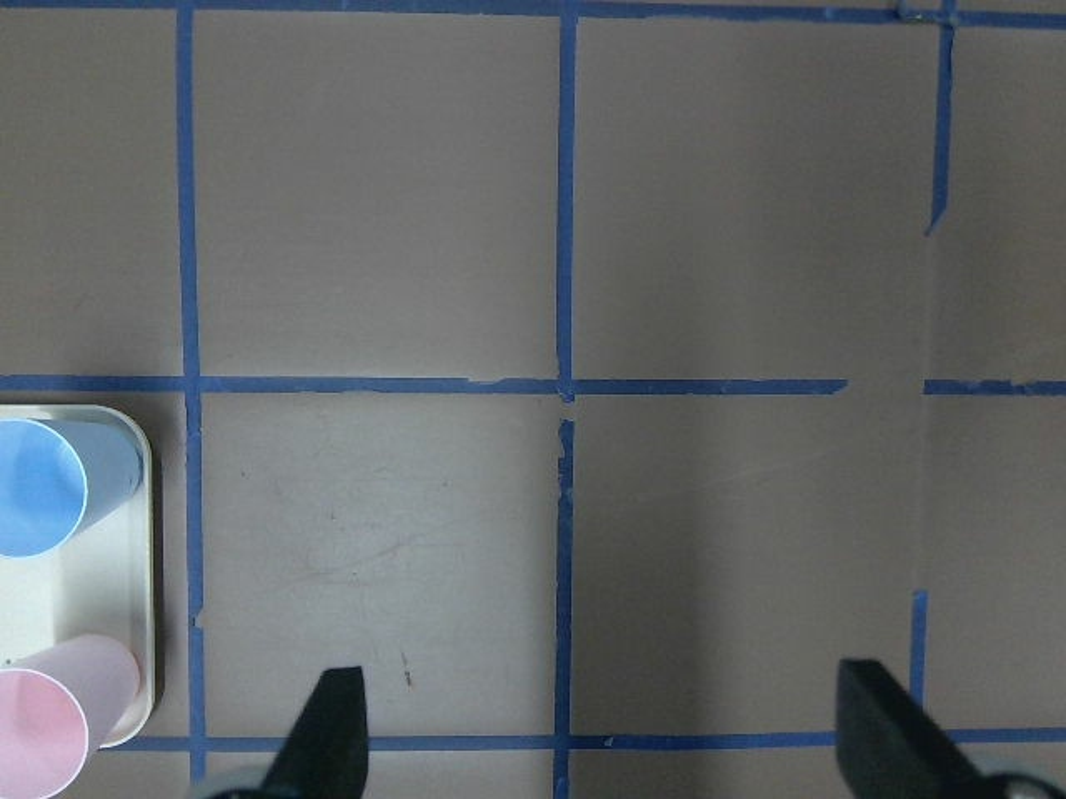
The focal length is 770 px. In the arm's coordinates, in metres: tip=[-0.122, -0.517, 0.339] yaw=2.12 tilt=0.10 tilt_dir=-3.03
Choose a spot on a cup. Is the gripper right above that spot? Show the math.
Cup: at (54, 465)
Where the gripper would land: (539, 478)
Error right in the picture ≈ -0.303 m
Error up in the picture ≈ 0.019 m
Picture right, in the arm's axes = (cos(yaw), sin(yaw)) = (cos(2.12), sin(2.12)) = (-0.522, 0.853)
Picture up, in the arm's axes = (-sin(yaw), cos(yaw)) = (-0.853, -0.522)
Move = error right · picture right + error up · picture up = -0.303 · (-0.522, 0.853) + 0.019 · (-0.853, -0.522) = (0.142, -0.268) m
New position = tip + move = (-0.122, -0.517) + (0.142, -0.268) = (0.020, -0.785) m
Length of the move = √(0.142² + (-0.268)²) = 0.303 m
Lined up (within 0.02 m)? 0.303 ≥ 0.02, so no
